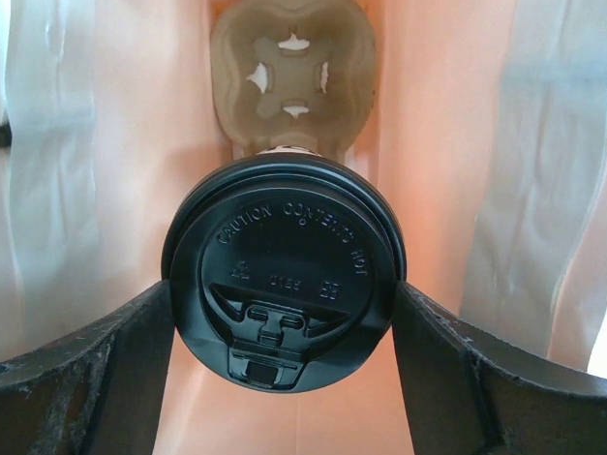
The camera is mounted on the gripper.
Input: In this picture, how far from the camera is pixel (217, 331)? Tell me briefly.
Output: Depth: 14.4 cm.
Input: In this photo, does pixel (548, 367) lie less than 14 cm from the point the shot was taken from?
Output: yes
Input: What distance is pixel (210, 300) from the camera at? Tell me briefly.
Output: Somewhere near 14.1 cm.
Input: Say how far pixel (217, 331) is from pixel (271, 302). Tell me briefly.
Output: ~2.2 cm
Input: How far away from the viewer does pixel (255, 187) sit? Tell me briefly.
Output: Roughly 12.8 cm.
